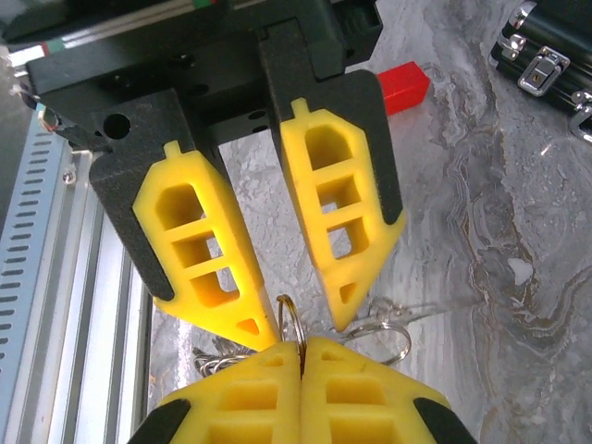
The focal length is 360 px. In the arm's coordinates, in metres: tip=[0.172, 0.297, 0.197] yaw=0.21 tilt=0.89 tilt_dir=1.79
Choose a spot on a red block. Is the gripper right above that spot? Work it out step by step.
Red block: pixel (405, 83)
Spot straight below the gripper: (302, 382)
Error right in the image ≈ 0.097 m
Error up in the image ≈ 0.244 m
Image right, in the arm's axes = (cos(yaw), sin(yaw)) = (cos(0.21), sin(0.21)) = (0.978, 0.208)
Image up, in the arm's axes = (-sin(yaw), cos(yaw)) = (-0.208, 0.978)
Move = error right × image right + error up × image up = 0.097 × (0.978, 0.208) + 0.244 × (-0.208, 0.978) = (0.044, 0.259) m
New position = tip + move = (0.172, 0.297) + (0.044, 0.259) = (0.216, 0.556) m
Length of the move = √(0.044² + 0.259²) = 0.263 m
Lined up (within 0.02 m)? 0.263 ≥ 0.02, so no
